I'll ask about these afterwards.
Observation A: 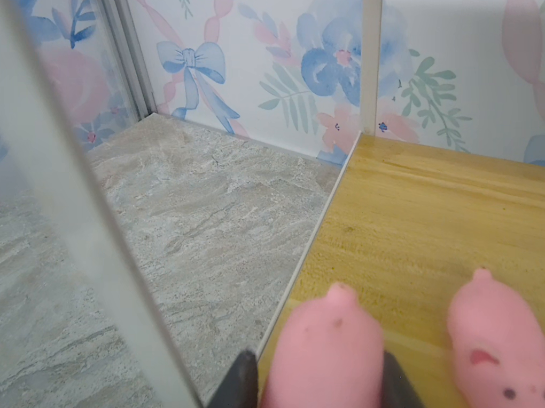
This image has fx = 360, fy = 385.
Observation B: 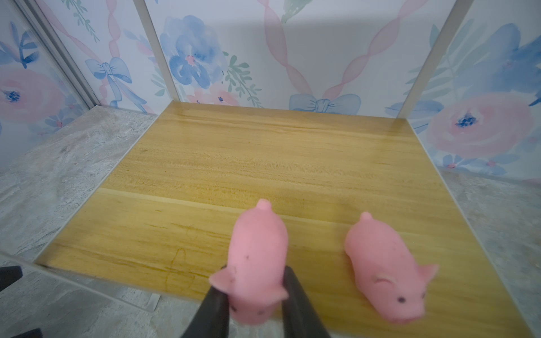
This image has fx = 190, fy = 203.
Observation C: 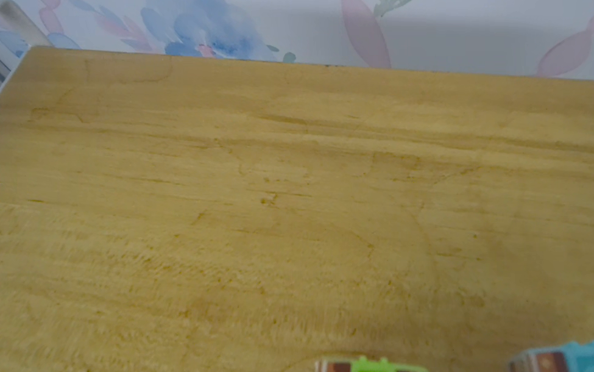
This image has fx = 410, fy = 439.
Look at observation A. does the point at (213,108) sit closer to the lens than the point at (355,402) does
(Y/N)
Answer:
N
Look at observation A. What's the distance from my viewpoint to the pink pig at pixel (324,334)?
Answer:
In camera coordinates, the pink pig at pixel (324,334) has a depth of 8.4 cm.
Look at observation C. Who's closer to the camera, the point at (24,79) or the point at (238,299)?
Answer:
Measured from the camera, the closer of the point at (24,79) and the point at (238,299) is the point at (238,299).
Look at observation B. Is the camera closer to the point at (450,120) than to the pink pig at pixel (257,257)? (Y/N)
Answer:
N
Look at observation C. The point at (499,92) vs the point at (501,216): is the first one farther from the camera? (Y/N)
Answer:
Y
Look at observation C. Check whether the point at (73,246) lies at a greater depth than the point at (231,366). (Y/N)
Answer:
Y
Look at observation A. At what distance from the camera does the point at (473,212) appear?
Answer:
In camera coordinates, the point at (473,212) has a depth of 18.7 cm.
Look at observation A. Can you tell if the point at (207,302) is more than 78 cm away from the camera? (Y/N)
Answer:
N
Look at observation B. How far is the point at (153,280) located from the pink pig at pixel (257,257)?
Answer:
The point at (153,280) and the pink pig at pixel (257,257) are 7.8 cm apart.
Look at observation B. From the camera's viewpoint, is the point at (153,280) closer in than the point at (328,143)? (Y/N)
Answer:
Y
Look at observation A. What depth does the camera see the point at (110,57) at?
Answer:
The distance from the camera to the point at (110,57) is 63.4 cm.
